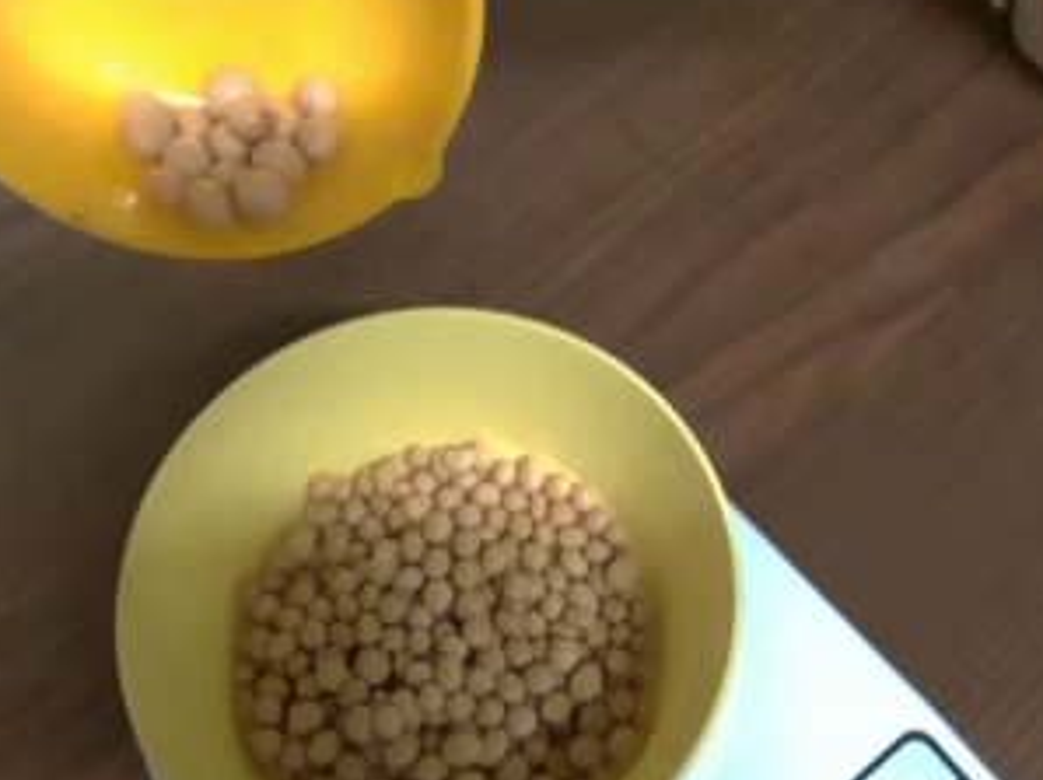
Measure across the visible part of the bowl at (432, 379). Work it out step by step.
Real span ≈ 11.9 cm
Edge pixels: (117, 612), (736, 612)
Apparent span = 736 - 117 = 619 px
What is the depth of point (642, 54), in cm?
36.2
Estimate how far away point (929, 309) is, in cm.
32.0
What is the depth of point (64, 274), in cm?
35.3
